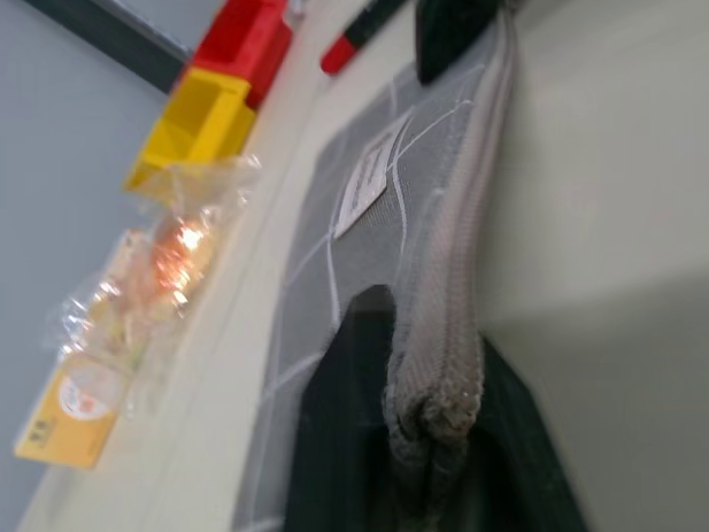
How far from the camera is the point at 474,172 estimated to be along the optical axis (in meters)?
0.11

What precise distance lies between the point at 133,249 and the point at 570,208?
405mm

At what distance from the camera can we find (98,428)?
401 millimetres

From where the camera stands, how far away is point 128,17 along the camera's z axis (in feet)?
2.83

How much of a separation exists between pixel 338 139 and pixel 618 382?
224mm

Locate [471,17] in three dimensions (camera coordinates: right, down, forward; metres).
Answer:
(0.047, -0.099, 0.179)

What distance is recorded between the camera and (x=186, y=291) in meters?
0.36

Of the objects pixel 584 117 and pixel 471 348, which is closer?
pixel 471 348

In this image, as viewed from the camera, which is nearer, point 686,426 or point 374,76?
point 686,426

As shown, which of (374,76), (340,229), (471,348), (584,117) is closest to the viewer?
(471,348)

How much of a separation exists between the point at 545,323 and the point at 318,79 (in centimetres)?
32.8

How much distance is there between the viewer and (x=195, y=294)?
36.7cm

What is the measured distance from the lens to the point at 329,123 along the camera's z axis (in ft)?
1.03

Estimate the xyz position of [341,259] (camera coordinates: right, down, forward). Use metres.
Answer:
(-0.004, -0.002, 0.160)

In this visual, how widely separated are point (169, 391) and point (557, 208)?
0.30 m

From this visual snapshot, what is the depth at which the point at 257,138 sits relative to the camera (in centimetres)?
45.6

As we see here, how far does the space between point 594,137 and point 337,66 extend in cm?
25.7

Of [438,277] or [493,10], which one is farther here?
[493,10]

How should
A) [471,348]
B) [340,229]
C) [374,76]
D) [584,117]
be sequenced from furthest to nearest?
1. [374,76]
2. [340,229]
3. [584,117]
4. [471,348]

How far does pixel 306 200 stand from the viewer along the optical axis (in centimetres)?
27.9

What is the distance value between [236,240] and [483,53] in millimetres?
246

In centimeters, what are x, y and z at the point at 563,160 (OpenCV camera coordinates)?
(5.9, -3.0, 12.8)

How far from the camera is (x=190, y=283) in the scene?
366 mm
